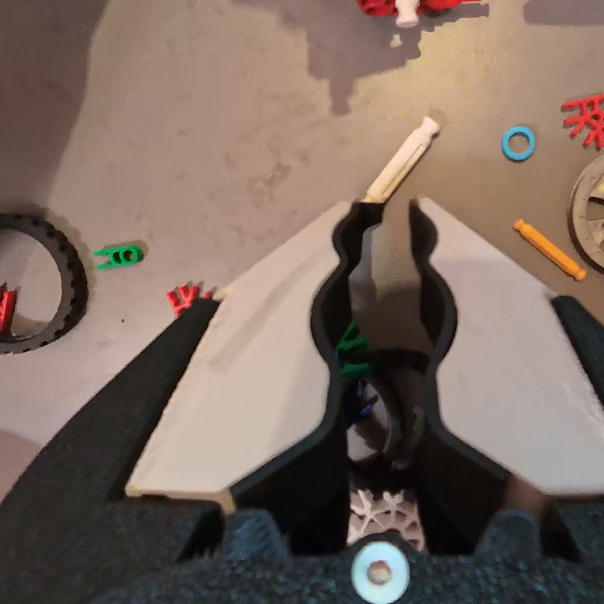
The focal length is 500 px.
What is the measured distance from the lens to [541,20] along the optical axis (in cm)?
12.5

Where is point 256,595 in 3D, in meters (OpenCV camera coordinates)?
(-0.003, 0.029, 0.054)

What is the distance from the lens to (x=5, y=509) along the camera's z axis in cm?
7.2

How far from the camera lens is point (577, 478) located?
2.41 inches

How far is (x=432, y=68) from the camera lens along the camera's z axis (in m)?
0.136

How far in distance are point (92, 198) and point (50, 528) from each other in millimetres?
127

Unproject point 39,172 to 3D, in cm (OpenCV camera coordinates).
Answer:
(-8.1, -4.4, 17.5)

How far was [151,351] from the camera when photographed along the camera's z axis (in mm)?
90

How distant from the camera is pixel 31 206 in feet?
0.587

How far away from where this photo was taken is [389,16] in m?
0.135

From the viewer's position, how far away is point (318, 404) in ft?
0.251

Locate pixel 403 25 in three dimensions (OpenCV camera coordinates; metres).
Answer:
(0.028, -0.074, 0.123)

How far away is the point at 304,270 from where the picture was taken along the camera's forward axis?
10.4 cm
